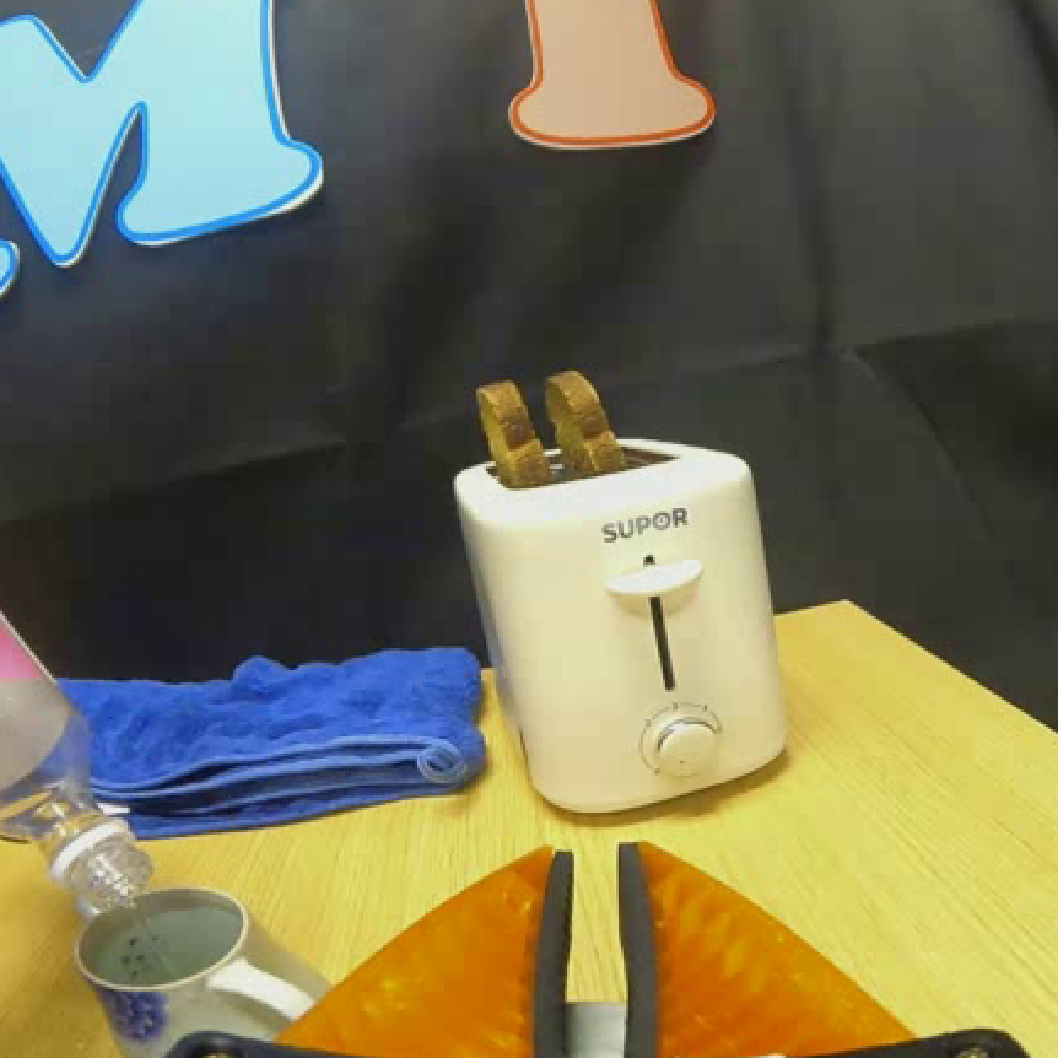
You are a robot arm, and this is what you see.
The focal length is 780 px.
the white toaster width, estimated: 12.1 cm.
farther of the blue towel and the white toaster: The blue towel.
